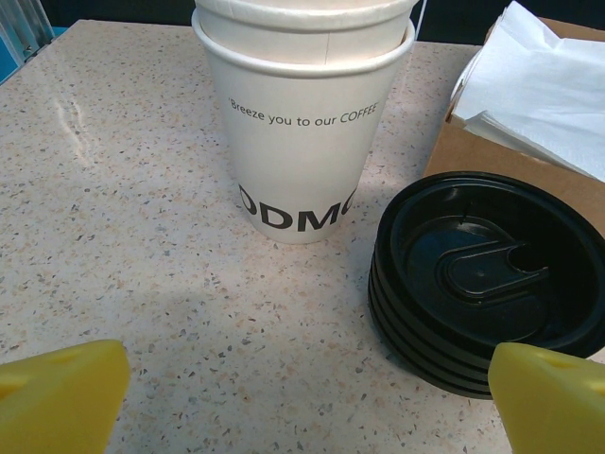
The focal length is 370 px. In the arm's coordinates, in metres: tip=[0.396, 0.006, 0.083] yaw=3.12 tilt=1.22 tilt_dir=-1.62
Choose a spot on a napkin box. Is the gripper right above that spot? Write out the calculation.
Napkin box: at (460, 150)
Spot straight below the gripper: (296, 435)
Offset right in the picture ≈ 0.082 m
Offset up in the picture ≈ 0.125 m
Picture right, in the arm's axes = (cos(yaw), sin(yaw)) = (cos(3.12), sin(3.12)) = (-1.000, 0.022)
Picture up, in the arm's axes = (-sin(yaw), cos(yaw)) = (-0.022, -1.000)
Move = offset right × picture right + offset up × picture up = 0.082 × (-1.000, 0.022) + 0.125 × (-0.022, -1.000) = (-0.085, -0.123) m
Goal = tip + move = (0.396, 0.006) + (-0.085, -0.123) = (0.311, -0.117) m
Distance to move = √((-0.085)² + (-0.123)²) = 0.150 m
Lined up (within 0.02 m)? 0.150 ≥ 0.02, so no
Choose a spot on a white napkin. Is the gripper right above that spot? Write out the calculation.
White napkin: at (532, 96)
Spot straight below the gripper: (296, 435)
Offset right in the picture ≈ 0.159 m
Offset up in the picture ≈ 0.203 m
Picture right, in the arm's axes = (cos(yaw), sin(yaw)) = (cos(3.12), sin(3.12)) = (-1.000, 0.022)
Picture up, in the arm's axes = (-sin(yaw), cos(yaw)) = (-0.022, -1.000)
Move = offset right × picture right + offset up × picture up = 0.159 × (-1.000, 0.022) + 0.203 × (-0.022, -1.000) = (-0.163, -0.200) m
Goal = tip + move = (0.396, 0.006) + (-0.163, -0.200) = (0.233, -0.194) m
Distance to move = √((-0.163)² + (-0.200)²) = 0.258 m
Lined up (within 0.02 m)? 0.258 ≥ 0.02, so no
